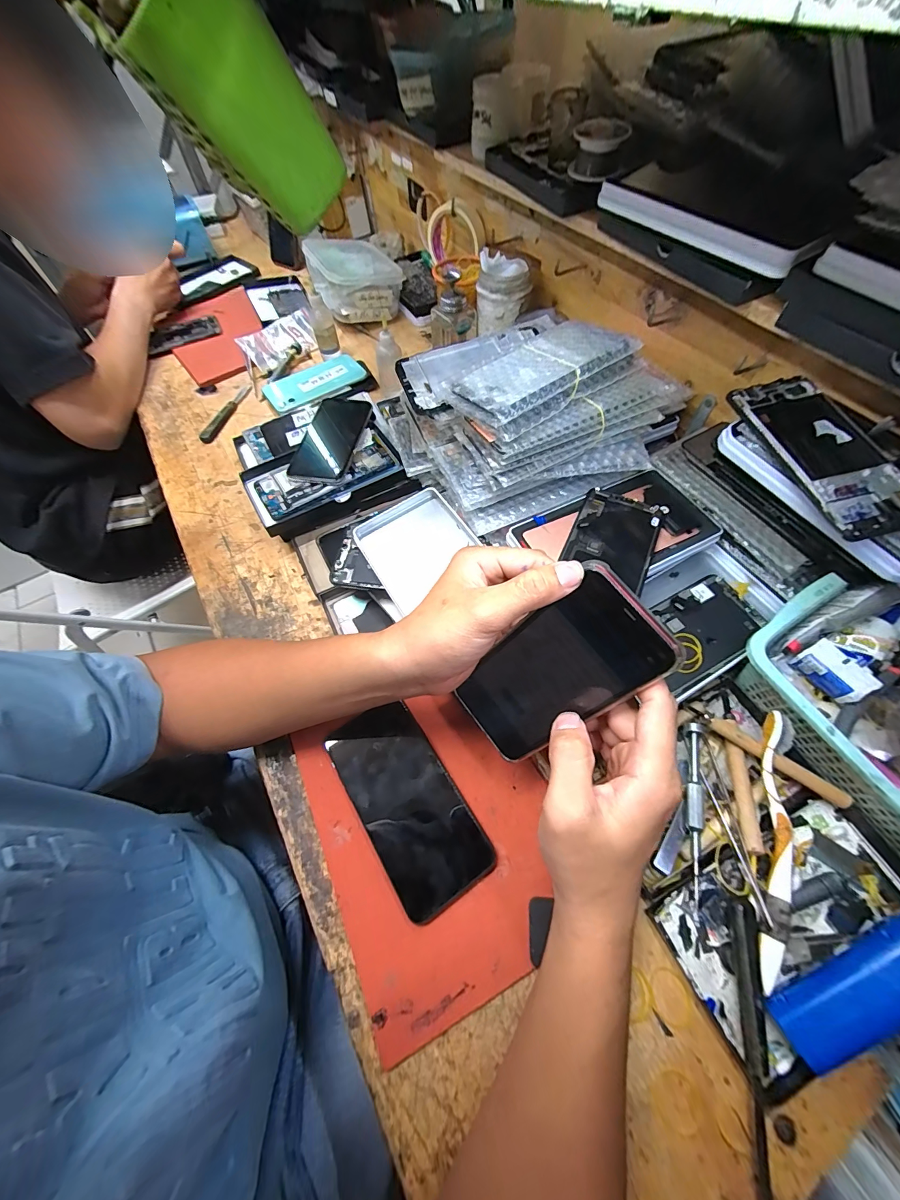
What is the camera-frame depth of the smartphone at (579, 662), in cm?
26.0
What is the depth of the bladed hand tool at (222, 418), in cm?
59.8
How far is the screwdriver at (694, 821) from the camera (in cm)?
30.3
